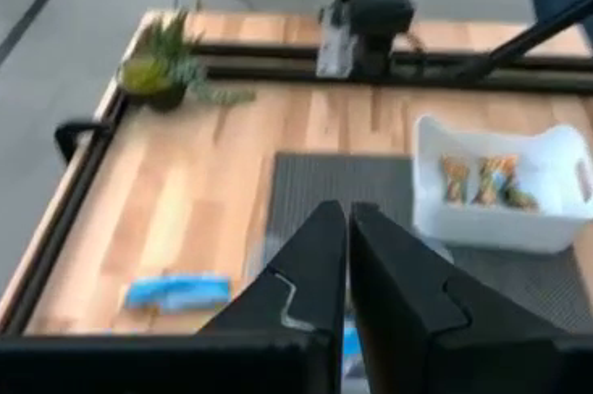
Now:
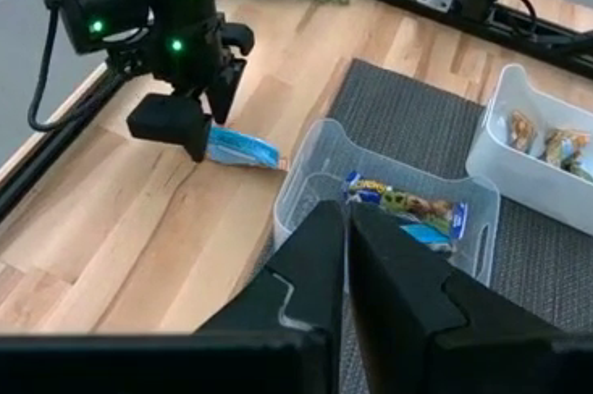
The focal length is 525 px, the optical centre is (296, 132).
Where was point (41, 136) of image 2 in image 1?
out of view
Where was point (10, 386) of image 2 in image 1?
on the gripper
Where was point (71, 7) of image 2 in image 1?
moved
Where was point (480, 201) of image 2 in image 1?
hidden
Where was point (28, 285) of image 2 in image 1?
out of view
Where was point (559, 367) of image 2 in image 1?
on the gripper
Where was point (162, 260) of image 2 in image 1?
out of view
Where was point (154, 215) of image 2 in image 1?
out of view
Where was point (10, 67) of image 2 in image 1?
out of view
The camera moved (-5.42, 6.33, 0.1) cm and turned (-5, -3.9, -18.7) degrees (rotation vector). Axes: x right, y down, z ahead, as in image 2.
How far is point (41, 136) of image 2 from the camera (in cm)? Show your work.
Same point in image 1: out of view, so can't triangulate
Depth by eye ~ 54.9 cm
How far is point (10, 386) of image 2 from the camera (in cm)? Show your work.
Same point in image 1: it moves with the camera, so can't triangulate
Depth by eye ~ 3.5 cm
